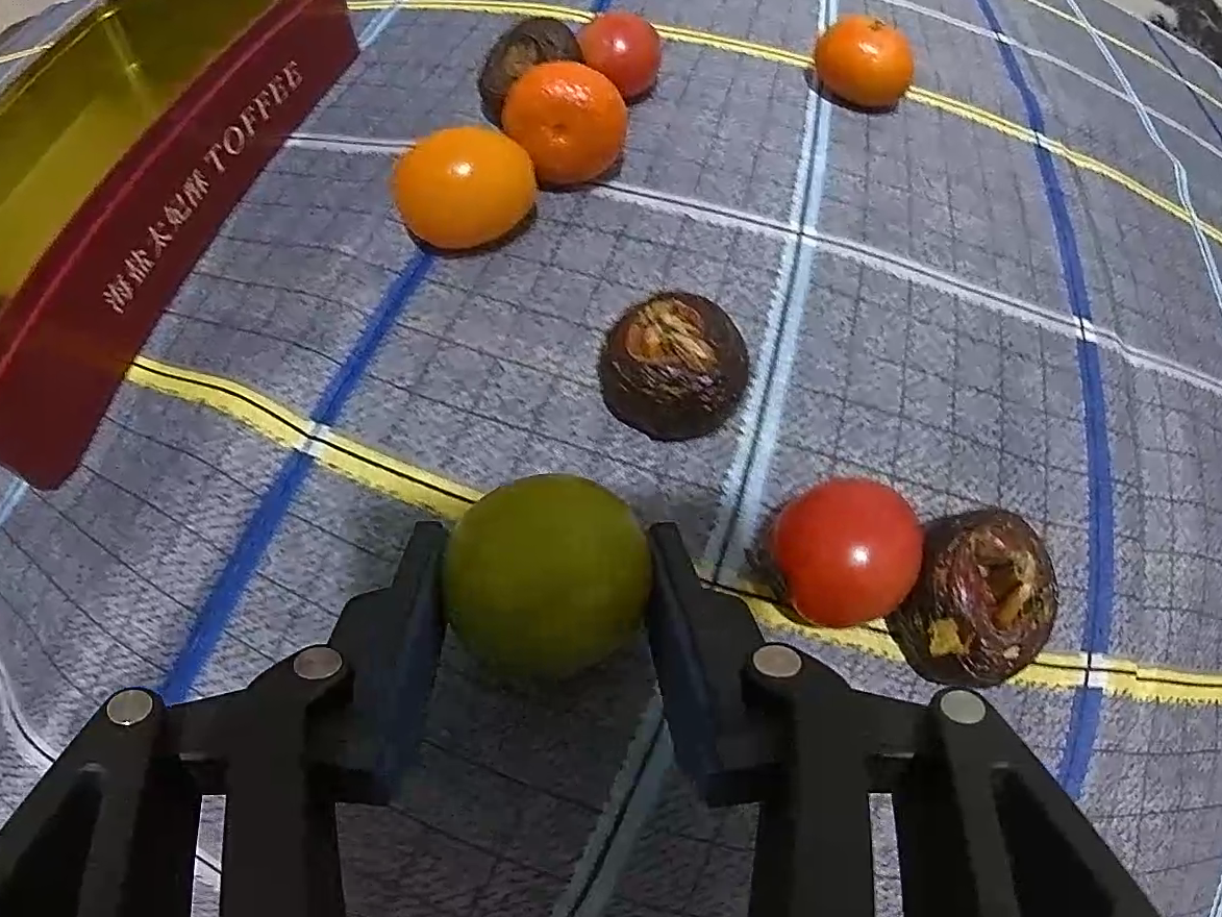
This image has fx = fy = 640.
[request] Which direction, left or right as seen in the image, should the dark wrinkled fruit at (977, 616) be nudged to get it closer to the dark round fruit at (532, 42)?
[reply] left
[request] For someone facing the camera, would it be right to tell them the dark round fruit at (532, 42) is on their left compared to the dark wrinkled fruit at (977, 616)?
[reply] no
